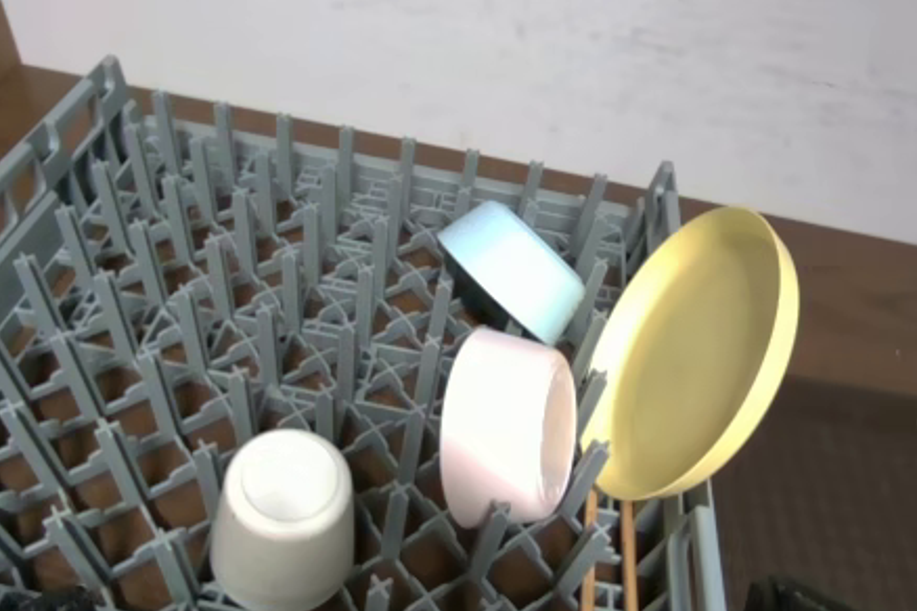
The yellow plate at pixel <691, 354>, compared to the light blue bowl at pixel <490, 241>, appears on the right side in the image.
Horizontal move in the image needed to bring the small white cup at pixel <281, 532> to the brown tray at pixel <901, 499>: right.
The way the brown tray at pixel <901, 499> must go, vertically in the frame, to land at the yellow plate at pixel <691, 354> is up.
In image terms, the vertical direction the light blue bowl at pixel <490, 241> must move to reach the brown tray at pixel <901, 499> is down.
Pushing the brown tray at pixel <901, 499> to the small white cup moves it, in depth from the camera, closer
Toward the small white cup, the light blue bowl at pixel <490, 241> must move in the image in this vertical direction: down.
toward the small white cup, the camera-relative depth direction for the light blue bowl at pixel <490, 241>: closer
